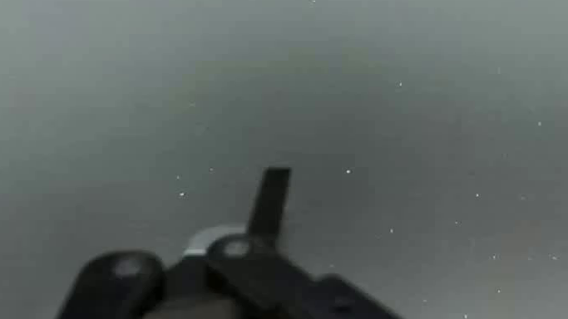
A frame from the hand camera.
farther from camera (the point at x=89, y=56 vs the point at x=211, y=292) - The point at x=89, y=56.
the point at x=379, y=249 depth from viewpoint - 18.6in.
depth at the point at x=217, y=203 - 18.0in.
